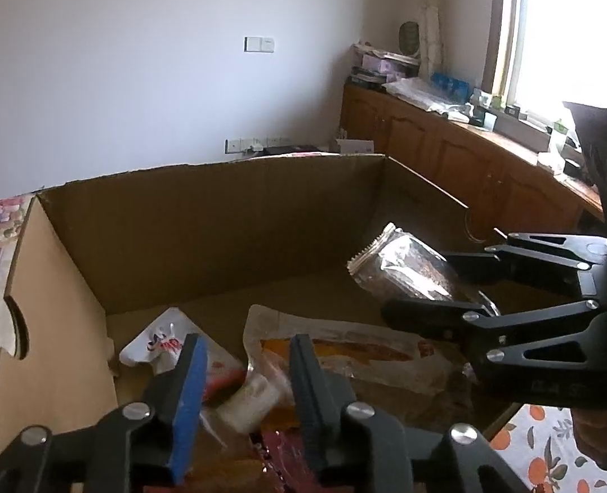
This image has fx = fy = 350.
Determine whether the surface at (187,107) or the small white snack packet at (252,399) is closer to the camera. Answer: The small white snack packet at (252,399)
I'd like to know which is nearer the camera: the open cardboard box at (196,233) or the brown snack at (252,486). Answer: The brown snack
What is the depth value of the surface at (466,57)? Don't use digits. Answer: One hundred fifty-nine centimetres
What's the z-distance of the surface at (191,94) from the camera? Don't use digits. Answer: One hundred sixty-two centimetres
